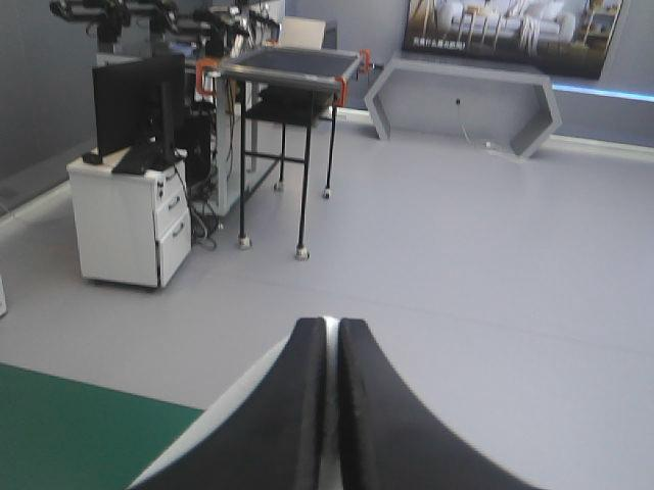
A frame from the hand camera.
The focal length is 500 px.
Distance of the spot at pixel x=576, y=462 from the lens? 1.731 m
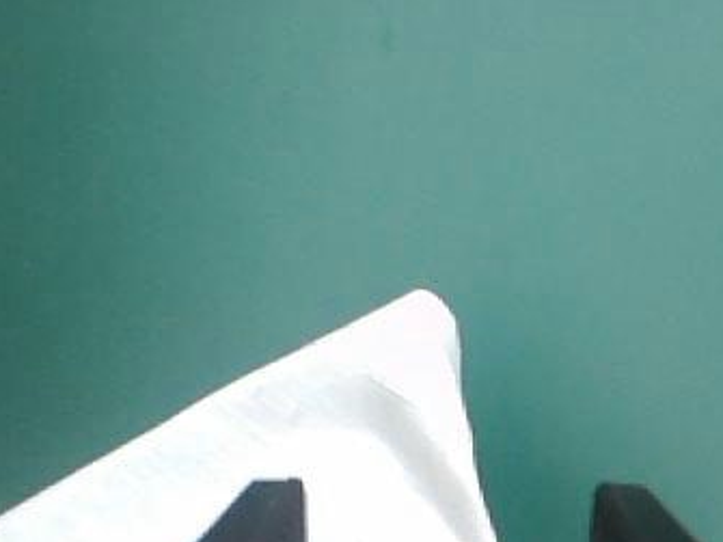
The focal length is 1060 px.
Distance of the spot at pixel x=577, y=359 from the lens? 0.212 m
